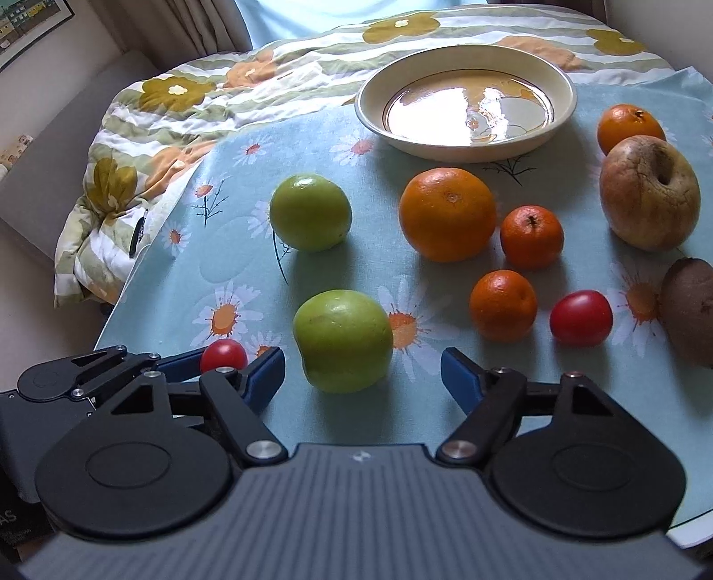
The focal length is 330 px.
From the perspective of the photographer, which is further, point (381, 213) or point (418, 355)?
point (381, 213)

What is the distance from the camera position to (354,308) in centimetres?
15.6

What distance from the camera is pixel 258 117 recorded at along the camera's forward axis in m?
0.823

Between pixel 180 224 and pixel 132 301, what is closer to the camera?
pixel 132 301

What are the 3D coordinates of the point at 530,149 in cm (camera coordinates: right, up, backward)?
(12.5, 9.1, -20.8)

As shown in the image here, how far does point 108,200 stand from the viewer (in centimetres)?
84.8

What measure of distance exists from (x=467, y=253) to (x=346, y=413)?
0.366 ft

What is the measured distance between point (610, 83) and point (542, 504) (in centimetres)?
82.1

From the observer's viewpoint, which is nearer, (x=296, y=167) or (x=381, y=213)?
(x=381, y=213)

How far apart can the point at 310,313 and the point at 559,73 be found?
0.295 meters

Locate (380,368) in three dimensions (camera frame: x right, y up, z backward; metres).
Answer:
(0.010, -0.046, -0.159)

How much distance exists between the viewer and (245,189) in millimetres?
314

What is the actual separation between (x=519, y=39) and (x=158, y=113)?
3.891 feet

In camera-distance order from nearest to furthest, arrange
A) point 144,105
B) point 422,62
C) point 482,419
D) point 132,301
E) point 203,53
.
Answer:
point 482,419 < point 132,301 < point 422,62 < point 144,105 < point 203,53

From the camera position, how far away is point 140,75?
3.685ft

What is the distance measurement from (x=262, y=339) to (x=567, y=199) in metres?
0.232

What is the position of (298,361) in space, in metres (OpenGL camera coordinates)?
(-0.038, -0.054, -0.198)

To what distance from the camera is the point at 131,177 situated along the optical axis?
2.628 feet

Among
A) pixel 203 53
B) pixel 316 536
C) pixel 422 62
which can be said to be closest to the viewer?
pixel 316 536

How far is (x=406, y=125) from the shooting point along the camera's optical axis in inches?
10.89

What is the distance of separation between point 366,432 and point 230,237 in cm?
20.5

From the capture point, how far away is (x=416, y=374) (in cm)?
17.2

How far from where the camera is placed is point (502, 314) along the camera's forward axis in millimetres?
149
